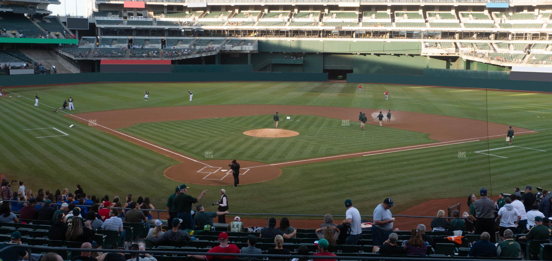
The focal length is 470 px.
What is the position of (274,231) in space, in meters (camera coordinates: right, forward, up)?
(-0.04, 10.88, -2.37)

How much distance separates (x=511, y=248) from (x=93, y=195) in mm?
12744

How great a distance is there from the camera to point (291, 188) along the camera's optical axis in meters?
21.1

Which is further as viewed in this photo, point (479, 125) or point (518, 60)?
point (518, 60)

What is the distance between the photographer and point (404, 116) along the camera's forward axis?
44.5 metres

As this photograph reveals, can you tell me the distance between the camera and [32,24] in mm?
76582

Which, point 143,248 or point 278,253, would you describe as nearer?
point 278,253

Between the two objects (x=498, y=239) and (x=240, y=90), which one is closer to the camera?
(x=498, y=239)

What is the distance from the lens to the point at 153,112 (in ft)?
149

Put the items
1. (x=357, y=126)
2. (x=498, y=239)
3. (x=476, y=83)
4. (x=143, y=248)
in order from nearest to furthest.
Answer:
(x=143, y=248), (x=498, y=239), (x=357, y=126), (x=476, y=83)

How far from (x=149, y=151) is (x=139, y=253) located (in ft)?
72.7

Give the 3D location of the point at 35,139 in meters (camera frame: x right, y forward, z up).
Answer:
(-16.05, 31.05, -0.60)

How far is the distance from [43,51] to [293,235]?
78.3m

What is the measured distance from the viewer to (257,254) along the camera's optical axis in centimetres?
731

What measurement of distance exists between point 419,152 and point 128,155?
17.5 metres

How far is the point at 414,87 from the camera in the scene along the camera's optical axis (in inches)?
2556

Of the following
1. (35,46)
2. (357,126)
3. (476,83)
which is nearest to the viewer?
(357,126)

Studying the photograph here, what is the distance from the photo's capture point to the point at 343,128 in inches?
1485

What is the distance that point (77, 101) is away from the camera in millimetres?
51004

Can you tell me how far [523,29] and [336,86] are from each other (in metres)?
32.6

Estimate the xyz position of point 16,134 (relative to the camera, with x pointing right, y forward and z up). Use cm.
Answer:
(-1815, 3246, -29)

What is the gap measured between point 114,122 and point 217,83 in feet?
120

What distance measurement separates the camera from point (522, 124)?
39301mm
